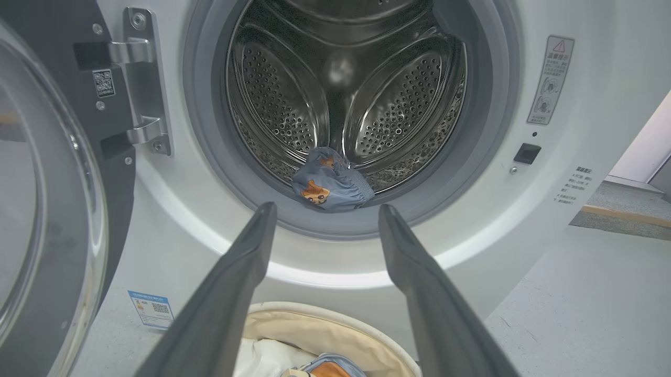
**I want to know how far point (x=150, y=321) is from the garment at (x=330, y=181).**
418 mm.

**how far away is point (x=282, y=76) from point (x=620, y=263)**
1402 mm.

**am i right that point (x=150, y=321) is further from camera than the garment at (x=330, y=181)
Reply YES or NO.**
YES.

